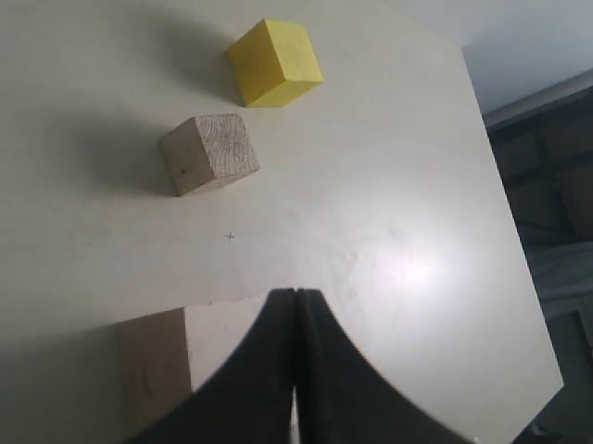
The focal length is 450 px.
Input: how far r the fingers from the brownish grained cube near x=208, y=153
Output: roughly 23.0 centimetres
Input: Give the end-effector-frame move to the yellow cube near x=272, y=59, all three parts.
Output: 2.1 centimetres to the left, 4.7 centimetres up and 32.6 centimetres forward
